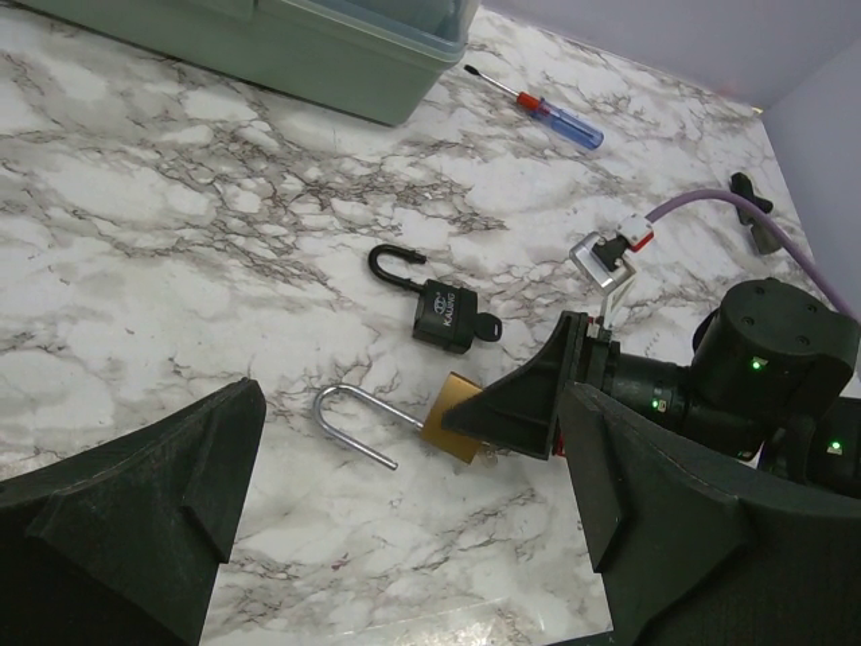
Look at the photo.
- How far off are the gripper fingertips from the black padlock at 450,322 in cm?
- 29.6 cm
